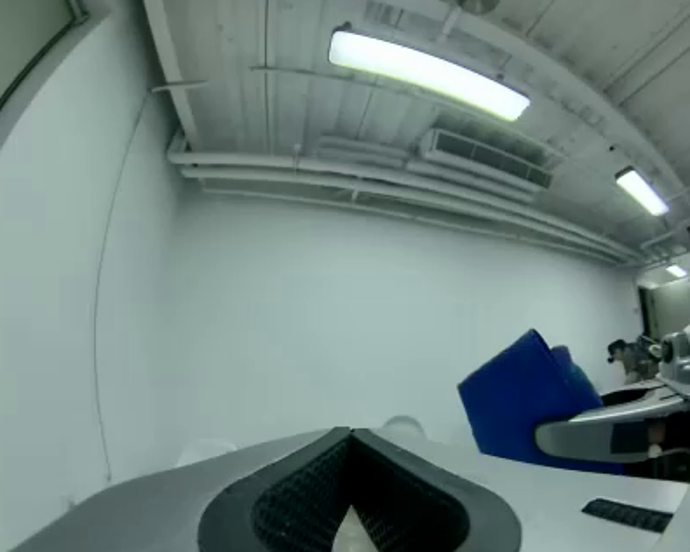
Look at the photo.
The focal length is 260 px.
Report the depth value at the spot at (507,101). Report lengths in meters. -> around 1.396 meters
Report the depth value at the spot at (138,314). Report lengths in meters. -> around 1.530 meters
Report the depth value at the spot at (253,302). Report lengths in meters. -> around 2.050 meters
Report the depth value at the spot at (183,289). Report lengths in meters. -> around 1.954 meters
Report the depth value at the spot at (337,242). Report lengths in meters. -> around 2.368 meters
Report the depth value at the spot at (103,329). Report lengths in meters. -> around 1.142 meters
